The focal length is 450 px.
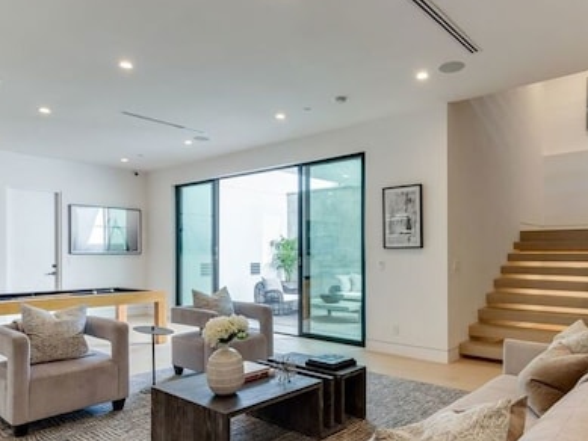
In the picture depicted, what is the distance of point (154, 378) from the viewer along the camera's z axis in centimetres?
422

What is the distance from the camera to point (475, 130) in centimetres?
559

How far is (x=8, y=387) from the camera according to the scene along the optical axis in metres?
3.06

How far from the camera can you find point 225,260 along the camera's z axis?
8.09 metres

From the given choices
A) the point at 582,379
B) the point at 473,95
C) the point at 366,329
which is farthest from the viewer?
the point at 366,329

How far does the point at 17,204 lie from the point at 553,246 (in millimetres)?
8310

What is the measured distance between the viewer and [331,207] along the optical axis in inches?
243

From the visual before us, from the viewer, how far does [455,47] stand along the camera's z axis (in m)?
3.62

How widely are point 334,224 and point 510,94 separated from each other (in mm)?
3214

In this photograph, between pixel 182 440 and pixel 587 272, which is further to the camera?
pixel 587 272

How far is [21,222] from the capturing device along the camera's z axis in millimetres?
7610

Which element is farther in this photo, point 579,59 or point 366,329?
point 366,329

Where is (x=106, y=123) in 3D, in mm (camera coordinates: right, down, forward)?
(-2288, -1179, 5916)

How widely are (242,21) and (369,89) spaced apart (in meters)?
1.68

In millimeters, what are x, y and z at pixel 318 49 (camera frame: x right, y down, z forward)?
(208, -1345, 3712)

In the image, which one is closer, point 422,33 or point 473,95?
point 422,33

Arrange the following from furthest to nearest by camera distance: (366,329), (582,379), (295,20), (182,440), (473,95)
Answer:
(366,329), (473,95), (295,20), (182,440), (582,379)

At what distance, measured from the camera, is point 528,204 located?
7159 millimetres

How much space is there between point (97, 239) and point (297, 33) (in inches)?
247

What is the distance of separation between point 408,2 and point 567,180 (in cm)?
589

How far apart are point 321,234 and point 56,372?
3.76 meters

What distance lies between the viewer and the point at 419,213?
200 inches

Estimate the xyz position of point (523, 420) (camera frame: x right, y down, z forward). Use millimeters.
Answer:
(782, 680, 1437)
